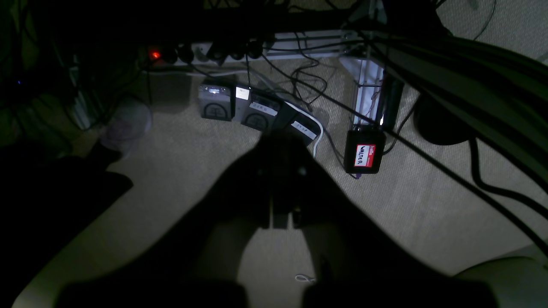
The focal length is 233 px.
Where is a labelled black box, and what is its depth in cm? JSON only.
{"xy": [364, 152], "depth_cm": 67.0}
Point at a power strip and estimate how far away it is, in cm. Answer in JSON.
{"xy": [201, 52], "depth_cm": 53.1}
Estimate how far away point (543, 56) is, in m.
0.584
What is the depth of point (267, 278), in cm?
108.7
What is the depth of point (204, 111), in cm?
68.7
